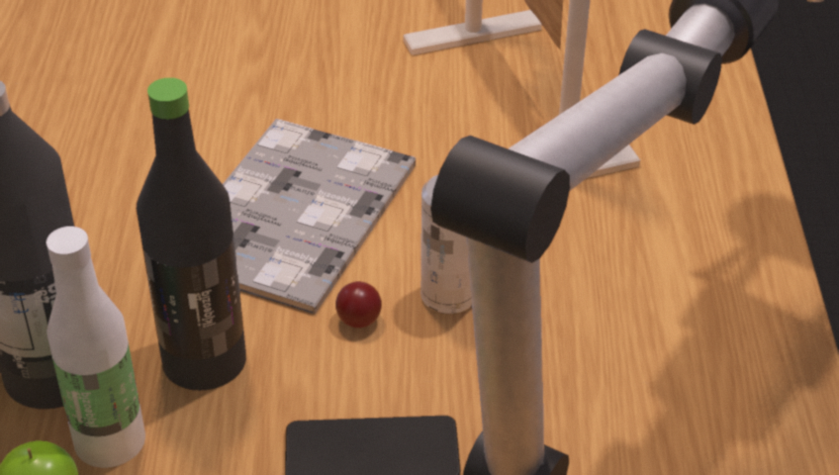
Need depth of the book located at [307, 210] from the camera. (in meters) 1.44 m
Where along the depth axis is the ball located at [358, 304], counting from the camera (meters)? 1.30 m
the depth at the bottle located at [92, 357] (meters)? 1.12 m
distance from camera to the spot at pixel [436, 279] (meters)? 1.32 m
For my depth test, please say which of the spot at pixel [328, 286] and the spot at pixel [500, 337] is the farther object. The spot at pixel [328, 286]
distance from camera to the spot at pixel [253, 401] (meters)? 1.27 m
Could you estimate how far the spot at pixel [414, 112] is from the camera (meters)? 1.57 m
How far is the spot at pixel [468, 414] from me, looking through this camera (meters)? 1.26 m
